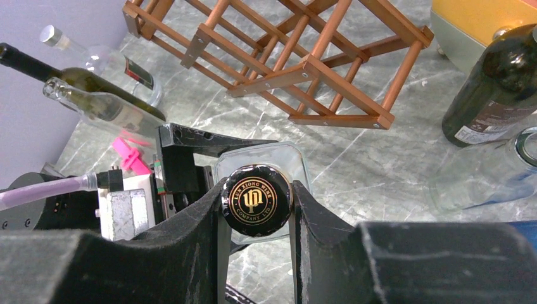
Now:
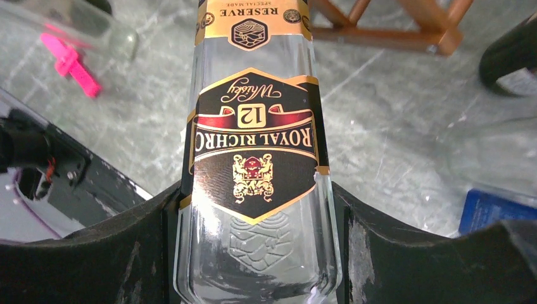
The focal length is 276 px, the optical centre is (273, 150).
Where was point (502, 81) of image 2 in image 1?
[457, 136]
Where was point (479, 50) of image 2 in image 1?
[437, 119]
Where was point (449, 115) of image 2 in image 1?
[430, 167]
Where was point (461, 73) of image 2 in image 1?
[431, 135]
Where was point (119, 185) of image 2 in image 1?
hidden
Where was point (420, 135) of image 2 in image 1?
[411, 185]
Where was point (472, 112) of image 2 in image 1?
[448, 163]
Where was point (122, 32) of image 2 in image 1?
hidden
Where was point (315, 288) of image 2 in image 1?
moved
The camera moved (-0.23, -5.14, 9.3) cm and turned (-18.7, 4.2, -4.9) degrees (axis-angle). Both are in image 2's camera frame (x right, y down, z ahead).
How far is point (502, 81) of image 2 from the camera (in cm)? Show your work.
Match in image 1: (457, 136)
Lens distortion: small
With the camera's turn undone = (457, 136) rotated by (18.7, -4.2, 4.9) degrees = (444, 60)
Disparity in x = 444 − 502 = -58 px
Pixels from centre = 444 − 273 = 171 px
Depth = (focal length × move right − pixels from centre × move ahead) / disparity = (276 × (-0.23) − 171 × 9.3) / (-58) = (-63.48 − 1590.3) / (-58) = -1653.78 / (-58) = 28.5 cm
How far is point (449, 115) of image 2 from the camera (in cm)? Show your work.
Match in image 1: (430, 167)
Lens distortion: small
With the camera's turn undone = (430, 167) rotated by (18.7, -4.2, 4.9) degrees = (410, 89)
Disparity in x = 410 − 449 = -39 px
Pixels from centre = 410 − 273 = 137 px
Depth = (focal length × move right − pixels from centre × move ahead) / disparity = (276 × (-0.23) − 137 × 9.3) / (-39) = (-63.48 − 1274.1) / (-39) = -1337.58 / (-39) = 34.3 cm
